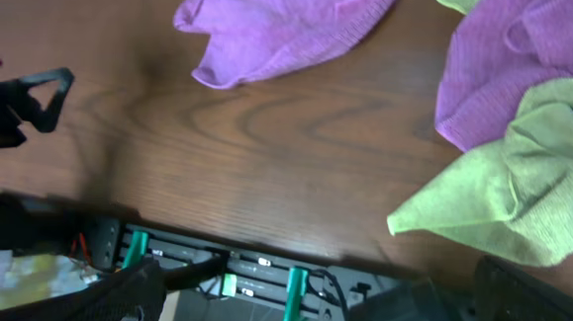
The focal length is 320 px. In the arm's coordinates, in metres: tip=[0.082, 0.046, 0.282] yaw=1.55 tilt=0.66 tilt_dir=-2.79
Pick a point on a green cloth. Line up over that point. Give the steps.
Green cloth: pixel (528, 200)
Where the gripper would land: (384, 237)
Error right in the image ≈ 0.143 m
Error up in the image ≈ 0.039 m
Image right, in the arm's axes = (cos(yaw), sin(yaw)) = (cos(1.55), sin(1.55)) = (0.021, 1.000)
Image up, in the arm's axes = (-sin(yaw), cos(yaw)) = (-1.000, 0.021)
Move = error right × image right + error up × image up = 0.143 × (0.021, 1.000) + 0.039 × (-1.000, 0.021) = (-0.036, 0.144) m
New position = tip + move = (0.082, 0.046) + (-0.036, 0.144) = (0.046, 0.190) m
Distance to move = √((-0.036)² + 0.144²) = 0.148 m
Lined up before the move (within 0.02 m)? 0.148 ≥ 0.02, so no
